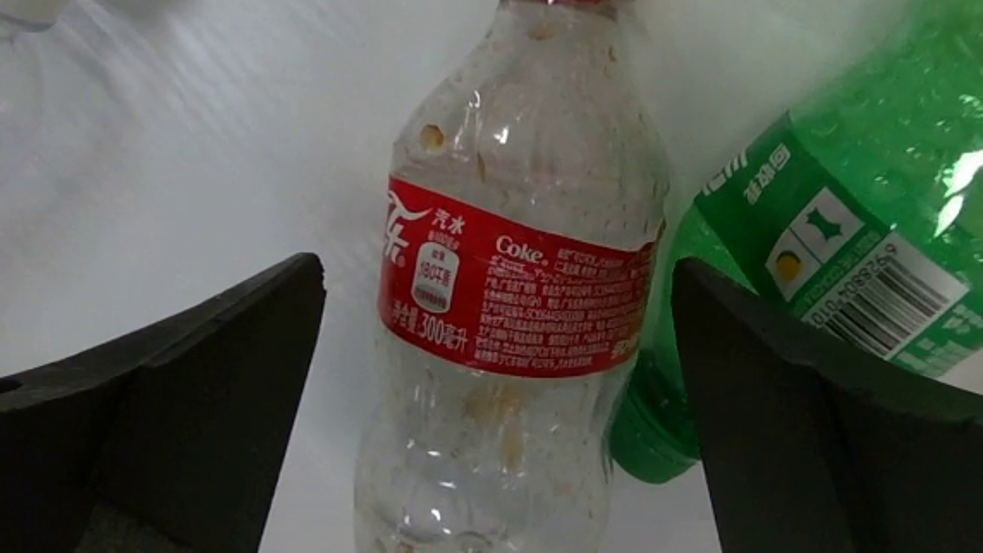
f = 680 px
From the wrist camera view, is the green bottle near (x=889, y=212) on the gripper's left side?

No.

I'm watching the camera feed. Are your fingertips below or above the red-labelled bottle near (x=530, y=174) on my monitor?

Below.

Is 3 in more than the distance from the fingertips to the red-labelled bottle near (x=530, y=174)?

Yes.

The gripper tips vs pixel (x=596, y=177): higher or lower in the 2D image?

Lower.

